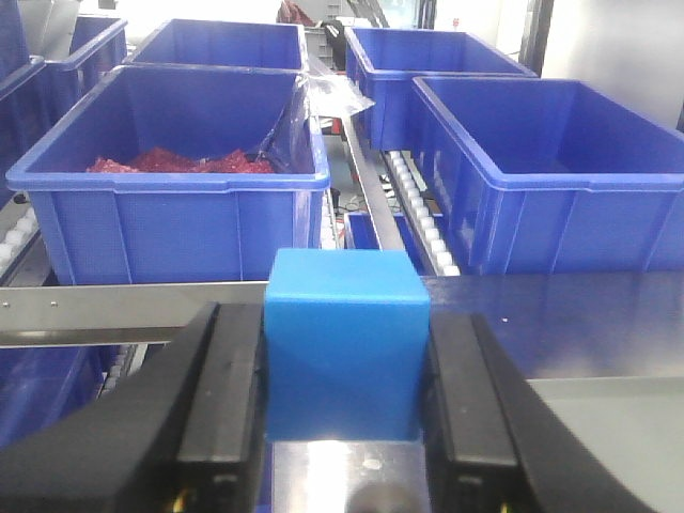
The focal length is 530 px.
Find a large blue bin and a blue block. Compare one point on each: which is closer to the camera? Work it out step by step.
Large blue bin: at (143, 227), depth ≈ 61.8 cm
Blue block: at (347, 312), depth ≈ 10.4 cm
Comparison: 10.4 < 61.8
Closer to the camera: blue block
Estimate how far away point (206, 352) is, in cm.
9.9
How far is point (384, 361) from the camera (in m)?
0.109
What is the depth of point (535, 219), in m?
0.660
